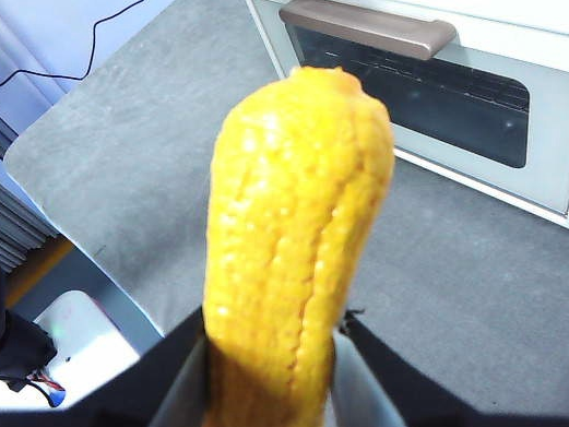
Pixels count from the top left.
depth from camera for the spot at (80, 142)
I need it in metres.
0.718 metres
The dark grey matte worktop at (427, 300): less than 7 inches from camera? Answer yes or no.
no
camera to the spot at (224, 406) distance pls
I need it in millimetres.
111 millimetres
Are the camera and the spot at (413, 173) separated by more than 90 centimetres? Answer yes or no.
no
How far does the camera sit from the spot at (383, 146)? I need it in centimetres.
9.9 centimetres
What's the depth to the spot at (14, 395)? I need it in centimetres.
49.6 centimetres
